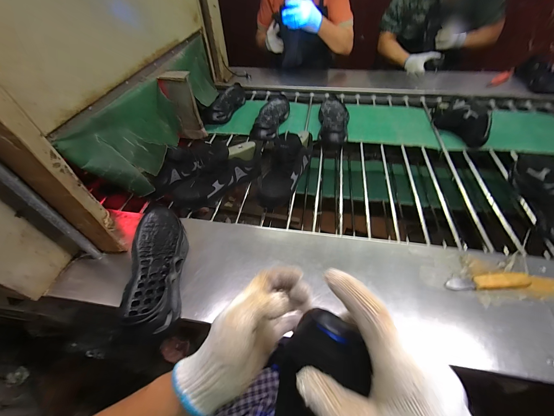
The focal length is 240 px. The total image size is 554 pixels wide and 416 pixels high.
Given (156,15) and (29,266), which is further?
(156,15)

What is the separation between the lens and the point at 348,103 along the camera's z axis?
109.0 centimetres

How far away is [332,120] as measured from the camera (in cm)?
93.7

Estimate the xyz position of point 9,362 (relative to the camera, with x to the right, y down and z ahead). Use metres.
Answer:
(-0.818, 0.472, 0.733)

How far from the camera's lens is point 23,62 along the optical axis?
419mm

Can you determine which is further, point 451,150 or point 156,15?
point 451,150

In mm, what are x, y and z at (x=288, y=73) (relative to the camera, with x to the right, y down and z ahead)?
(61, -708, 1262)

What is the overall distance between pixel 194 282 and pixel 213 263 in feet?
0.18

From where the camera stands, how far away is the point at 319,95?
1131 mm

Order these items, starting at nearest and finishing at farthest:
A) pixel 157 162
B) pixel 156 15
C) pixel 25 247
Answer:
pixel 25 247
pixel 157 162
pixel 156 15

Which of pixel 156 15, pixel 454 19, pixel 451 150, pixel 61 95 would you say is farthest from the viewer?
pixel 454 19

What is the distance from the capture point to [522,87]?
1145mm

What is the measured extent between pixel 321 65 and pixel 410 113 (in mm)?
554

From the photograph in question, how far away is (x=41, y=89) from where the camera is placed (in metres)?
0.46

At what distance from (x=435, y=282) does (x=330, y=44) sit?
1.19 meters

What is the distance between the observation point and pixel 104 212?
1.934 feet

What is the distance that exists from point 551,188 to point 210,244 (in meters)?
0.85

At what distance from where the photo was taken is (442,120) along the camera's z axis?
2.929 feet

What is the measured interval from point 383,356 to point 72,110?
2.320ft

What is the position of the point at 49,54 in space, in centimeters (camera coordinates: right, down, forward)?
(-43.6, -29.4, 46.1)

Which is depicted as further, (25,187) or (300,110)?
(300,110)

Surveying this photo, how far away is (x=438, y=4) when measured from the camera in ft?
3.87

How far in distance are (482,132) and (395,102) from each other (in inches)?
15.47
